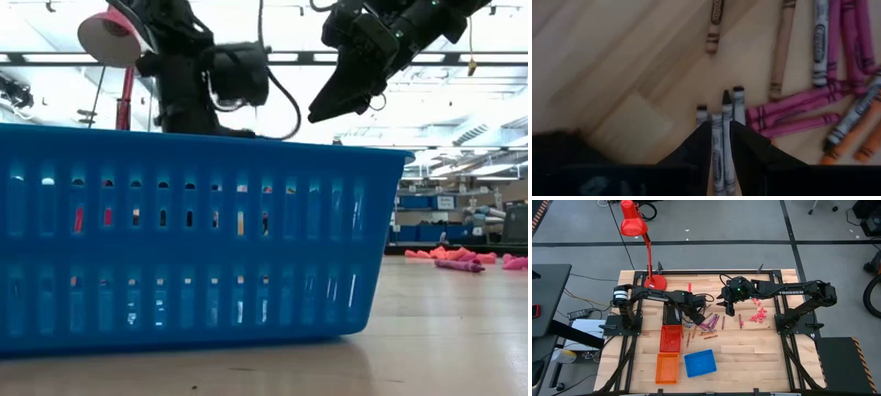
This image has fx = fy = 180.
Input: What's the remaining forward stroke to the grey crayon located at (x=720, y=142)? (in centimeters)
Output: about 2.5 centimetres
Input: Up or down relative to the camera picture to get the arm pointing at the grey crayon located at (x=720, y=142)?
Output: down
